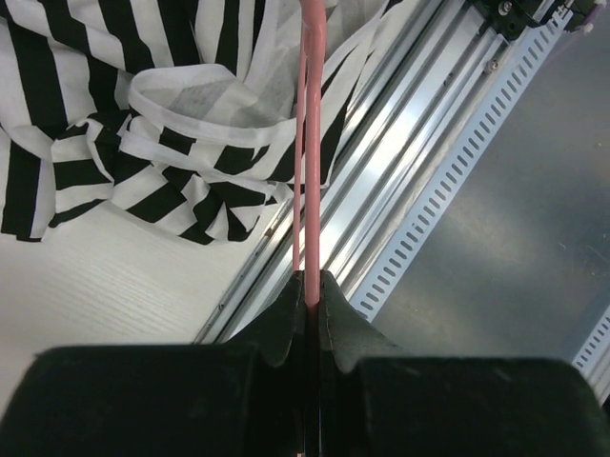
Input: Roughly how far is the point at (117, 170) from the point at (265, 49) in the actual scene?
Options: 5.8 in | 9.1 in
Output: 5.8 in
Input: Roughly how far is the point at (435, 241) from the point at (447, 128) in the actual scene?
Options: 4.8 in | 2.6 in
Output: 4.8 in
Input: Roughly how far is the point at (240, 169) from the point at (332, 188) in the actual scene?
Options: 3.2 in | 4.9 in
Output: 4.9 in
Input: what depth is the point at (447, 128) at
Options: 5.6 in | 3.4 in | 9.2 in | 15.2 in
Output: 15.2 in
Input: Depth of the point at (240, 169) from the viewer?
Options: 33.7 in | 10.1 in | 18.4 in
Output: 10.1 in
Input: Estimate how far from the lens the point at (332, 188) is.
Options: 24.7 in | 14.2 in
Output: 14.2 in
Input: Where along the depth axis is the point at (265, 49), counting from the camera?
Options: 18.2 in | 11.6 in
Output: 11.6 in
